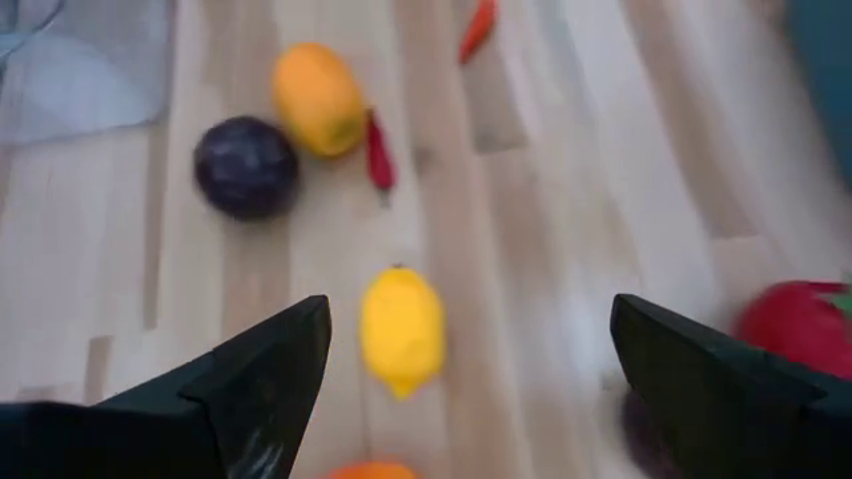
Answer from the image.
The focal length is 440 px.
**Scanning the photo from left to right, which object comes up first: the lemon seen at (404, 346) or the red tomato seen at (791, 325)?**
The lemon.

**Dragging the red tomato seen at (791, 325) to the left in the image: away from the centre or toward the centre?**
Toward the centre.

